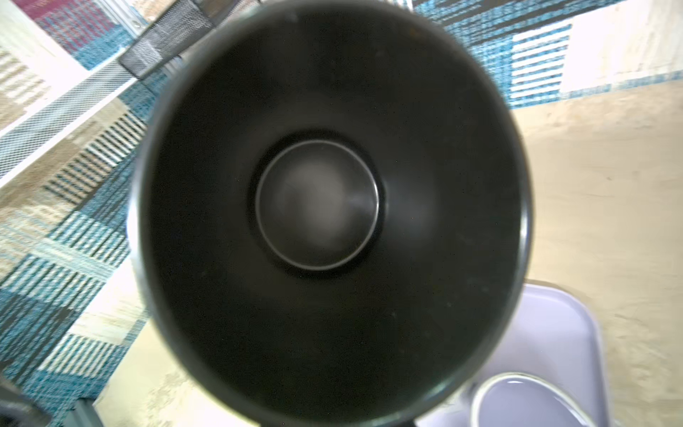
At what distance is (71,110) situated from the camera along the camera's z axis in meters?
0.51

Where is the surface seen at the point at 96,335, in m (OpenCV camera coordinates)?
(-0.570, 0.276, 0.568)

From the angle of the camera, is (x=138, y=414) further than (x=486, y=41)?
Yes

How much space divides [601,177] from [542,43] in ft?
0.72

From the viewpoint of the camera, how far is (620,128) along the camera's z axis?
33.1 centimetres

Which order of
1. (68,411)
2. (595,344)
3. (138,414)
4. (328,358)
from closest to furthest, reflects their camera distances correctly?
(328,358) → (595,344) → (138,414) → (68,411)

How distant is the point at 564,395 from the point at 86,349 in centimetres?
85.3

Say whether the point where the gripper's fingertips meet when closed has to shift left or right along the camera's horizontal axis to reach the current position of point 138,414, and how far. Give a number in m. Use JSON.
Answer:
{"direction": "left", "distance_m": 0.364}

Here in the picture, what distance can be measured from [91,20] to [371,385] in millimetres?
881

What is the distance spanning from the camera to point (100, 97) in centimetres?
53.8

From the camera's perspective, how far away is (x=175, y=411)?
40.7 cm

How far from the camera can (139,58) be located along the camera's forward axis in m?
0.49

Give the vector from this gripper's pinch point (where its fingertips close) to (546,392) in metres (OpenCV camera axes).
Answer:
(0.148, 0.069, 0.074)

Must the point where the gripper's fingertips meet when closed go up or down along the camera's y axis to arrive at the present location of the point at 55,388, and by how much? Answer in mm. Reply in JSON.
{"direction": "down", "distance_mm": 309}

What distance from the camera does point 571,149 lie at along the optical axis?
1.131 feet

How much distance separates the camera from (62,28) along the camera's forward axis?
1.695 feet

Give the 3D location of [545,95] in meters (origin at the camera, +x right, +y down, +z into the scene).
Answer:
(0.370, -0.191, 0.427)

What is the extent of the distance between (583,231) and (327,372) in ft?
1.20

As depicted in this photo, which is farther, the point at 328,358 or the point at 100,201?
the point at 100,201

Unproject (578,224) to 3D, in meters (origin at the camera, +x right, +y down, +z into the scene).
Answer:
(0.293, 0.016, 0.291)

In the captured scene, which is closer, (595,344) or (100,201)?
(595,344)

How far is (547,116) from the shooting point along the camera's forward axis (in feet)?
1.29

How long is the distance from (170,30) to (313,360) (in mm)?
537

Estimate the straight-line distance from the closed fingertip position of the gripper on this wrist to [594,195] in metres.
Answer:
0.39

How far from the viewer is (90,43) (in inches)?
21.69

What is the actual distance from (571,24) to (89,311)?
3.458ft

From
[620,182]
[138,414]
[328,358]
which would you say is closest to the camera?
[328,358]
